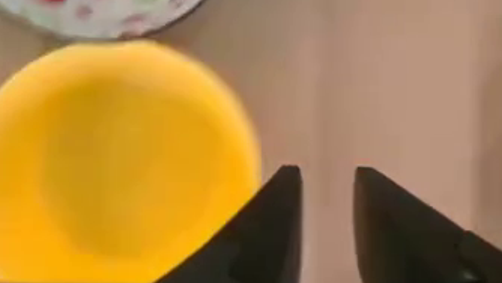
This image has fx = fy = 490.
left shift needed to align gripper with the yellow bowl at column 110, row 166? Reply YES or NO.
YES

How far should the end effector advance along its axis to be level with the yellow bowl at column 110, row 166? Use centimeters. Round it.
about 11 cm

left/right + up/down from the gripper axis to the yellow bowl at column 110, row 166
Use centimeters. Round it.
9 cm left and 5 cm down

